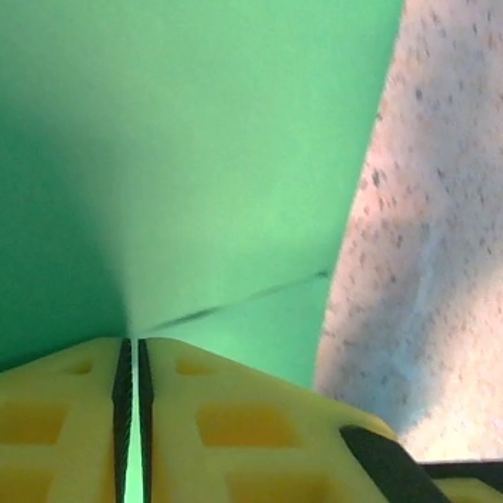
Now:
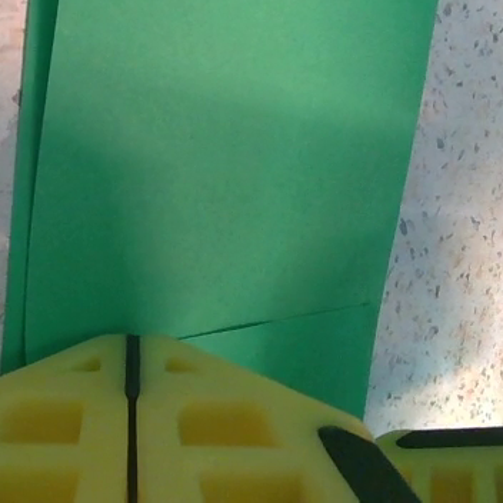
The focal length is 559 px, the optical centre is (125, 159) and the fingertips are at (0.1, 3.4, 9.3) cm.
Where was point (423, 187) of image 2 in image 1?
[397, 138]
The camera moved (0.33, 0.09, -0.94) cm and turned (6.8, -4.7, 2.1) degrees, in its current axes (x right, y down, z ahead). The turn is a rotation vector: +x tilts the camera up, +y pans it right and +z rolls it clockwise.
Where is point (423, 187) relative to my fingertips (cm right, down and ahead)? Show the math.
Match in image 1: (397, 138)
Lens distortion: small
Without the rotation = (397, 138) rotated by (-6.8, 4.7, -2.1) degrees = (457, 194)
Parallax in x = 457 - 423 = 34 px
Pixels from centre = 457 - 125 = 332 px
Depth = (focal length * move right - pixels from centre * move ahead) / parallax = (559 * 0.33 - 332 * (-0.94)) / 34 = (184.47 - (-312.08)) / 34 = 496.55 / 34 = 14.6 cm
Right of the camera = (x - centre x) * depth / focal length = (423 - 125) * 14.6 / 559 = 7.8 cm
Down from the camera = (y - centre y) * depth / focal length = (187 - 159) * 14.6 / 559 = 0.7 cm
Offset = (right, down, depth) - fingertips = (7.8, 0.7, 14.6) - (0.1, 3.4, 9.3) = (7.7, -2.7, 5.3) cm
Would closing now pinch that exact spot? no
